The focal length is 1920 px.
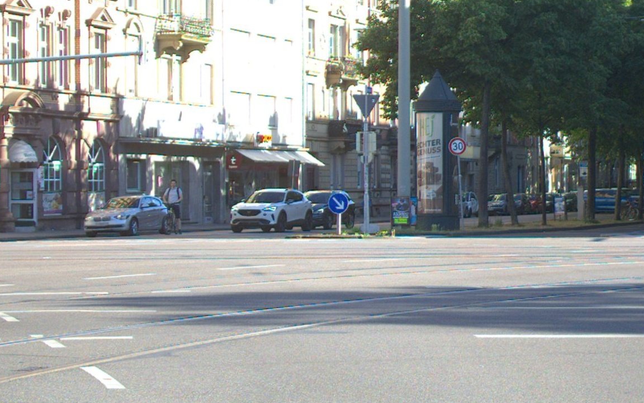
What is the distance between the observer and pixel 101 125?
74.0 meters

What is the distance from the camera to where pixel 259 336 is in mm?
16842

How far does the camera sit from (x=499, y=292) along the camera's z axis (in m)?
22.9

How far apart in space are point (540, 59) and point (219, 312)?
176 ft

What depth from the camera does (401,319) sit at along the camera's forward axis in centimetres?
1871

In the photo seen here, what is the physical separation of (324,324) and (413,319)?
3.94 feet

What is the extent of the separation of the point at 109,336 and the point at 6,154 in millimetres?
51838

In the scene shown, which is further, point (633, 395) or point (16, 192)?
point (16, 192)

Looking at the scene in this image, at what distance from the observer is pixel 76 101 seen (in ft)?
238

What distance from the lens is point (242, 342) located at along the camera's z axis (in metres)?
16.3

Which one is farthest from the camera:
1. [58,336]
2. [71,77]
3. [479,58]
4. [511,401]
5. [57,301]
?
[71,77]

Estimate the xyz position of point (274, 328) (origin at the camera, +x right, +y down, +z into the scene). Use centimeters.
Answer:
(-44, 115, 1757)

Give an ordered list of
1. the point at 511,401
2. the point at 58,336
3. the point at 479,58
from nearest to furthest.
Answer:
the point at 511,401 < the point at 58,336 < the point at 479,58

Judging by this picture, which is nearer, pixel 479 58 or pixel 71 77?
pixel 479 58

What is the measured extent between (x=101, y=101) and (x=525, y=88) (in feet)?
54.0

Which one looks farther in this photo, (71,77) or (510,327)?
(71,77)

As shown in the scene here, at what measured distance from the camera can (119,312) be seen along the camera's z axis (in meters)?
19.6

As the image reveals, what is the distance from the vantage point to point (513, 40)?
70.2m

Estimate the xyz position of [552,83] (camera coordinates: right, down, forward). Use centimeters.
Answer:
(869, -445, 7209)

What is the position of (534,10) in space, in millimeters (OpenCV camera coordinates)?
(7620, -6770, 68399)

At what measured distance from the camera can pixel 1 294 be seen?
22.9m

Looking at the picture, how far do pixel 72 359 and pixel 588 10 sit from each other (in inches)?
2217

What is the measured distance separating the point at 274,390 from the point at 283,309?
6.96 meters
